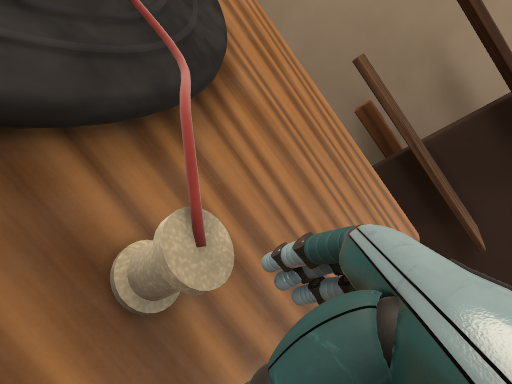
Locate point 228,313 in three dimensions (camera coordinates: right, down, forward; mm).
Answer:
(-20, 86, 215)

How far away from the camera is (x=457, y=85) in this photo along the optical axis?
1342 mm

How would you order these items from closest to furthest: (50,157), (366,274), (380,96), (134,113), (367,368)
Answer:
(367,368) → (366,274) → (50,157) → (134,113) → (380,96)

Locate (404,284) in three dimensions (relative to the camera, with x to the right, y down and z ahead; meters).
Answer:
(0.036, 0.023, 0.074)

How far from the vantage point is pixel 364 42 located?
1411mm

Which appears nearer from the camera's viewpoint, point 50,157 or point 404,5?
point 50,157

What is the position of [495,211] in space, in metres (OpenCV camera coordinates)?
(1.008, 0.082, 1.271)

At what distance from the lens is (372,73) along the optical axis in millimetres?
1100

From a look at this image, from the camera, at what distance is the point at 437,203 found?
1.35 m

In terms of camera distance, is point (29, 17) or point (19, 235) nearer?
point (19, 235)

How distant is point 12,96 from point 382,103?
1.12 metres

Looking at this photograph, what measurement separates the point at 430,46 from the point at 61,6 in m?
1.52

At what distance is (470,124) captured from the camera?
1171mm

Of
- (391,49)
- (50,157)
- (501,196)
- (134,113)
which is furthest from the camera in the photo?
(391,49)

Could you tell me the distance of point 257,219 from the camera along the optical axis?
28.6 centimetres

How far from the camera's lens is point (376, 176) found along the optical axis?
2.084ft

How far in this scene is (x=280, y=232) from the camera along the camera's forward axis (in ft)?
0.99

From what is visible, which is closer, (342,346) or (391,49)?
(342,346)

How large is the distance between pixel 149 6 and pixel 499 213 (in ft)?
4.99

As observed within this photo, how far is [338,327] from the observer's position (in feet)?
0.24

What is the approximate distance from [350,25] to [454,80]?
0.53 m

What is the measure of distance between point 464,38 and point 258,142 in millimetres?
1388

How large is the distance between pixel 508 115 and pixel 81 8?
4.575 feet
